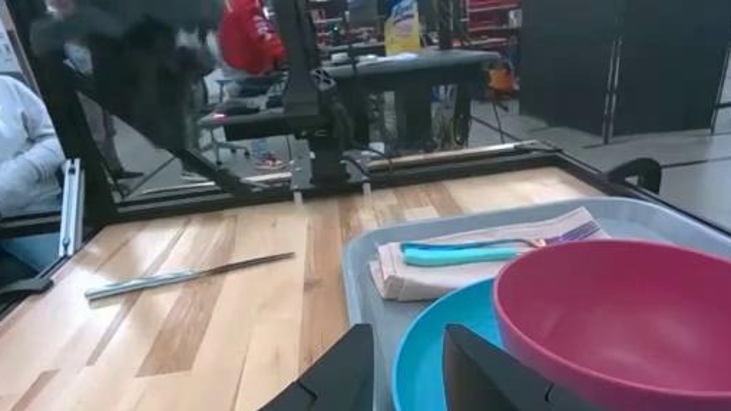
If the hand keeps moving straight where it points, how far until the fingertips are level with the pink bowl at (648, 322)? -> 0.172 meters
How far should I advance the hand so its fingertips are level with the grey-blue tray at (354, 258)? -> 0.360 meters
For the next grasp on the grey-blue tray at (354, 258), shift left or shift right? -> Left
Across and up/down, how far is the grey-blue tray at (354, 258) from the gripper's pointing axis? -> Left: 0.019 meters, down: 0.112 meters
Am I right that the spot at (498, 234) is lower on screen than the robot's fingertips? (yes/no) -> No
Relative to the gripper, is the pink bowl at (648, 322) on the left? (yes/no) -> No
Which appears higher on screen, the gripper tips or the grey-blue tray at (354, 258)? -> The grey-blue tray at (354, 258)
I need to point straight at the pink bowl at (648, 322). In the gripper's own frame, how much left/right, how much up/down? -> Right: 0.175 meters, down: 0.087 meters
